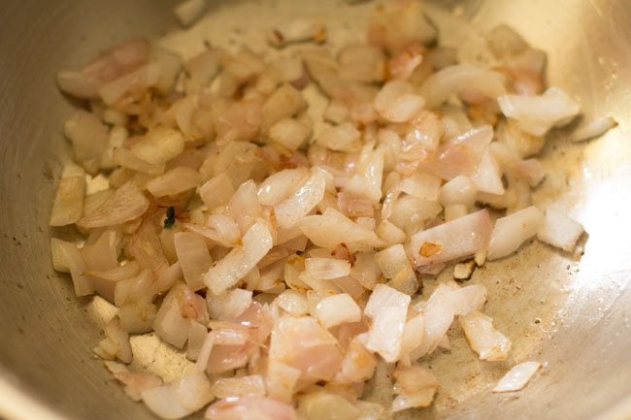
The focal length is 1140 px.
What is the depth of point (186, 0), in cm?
25.8
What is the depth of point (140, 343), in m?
0.218
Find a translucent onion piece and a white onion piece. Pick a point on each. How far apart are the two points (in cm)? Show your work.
Translucent onion piece: at (517, 376), depth ≈ 21.0 cm
White onion piece: at (461, 83), depth ≈ 24.5 cm
Gap across the image ≈ 5.8 cm
Depth gap = 24.5 - 21.0 = 3.5 cm
Straight-line distance = √(gap across the image² + depth gap²) = √(5.8² + 3.5²) = 6.8 cm
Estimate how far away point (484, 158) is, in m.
0.232
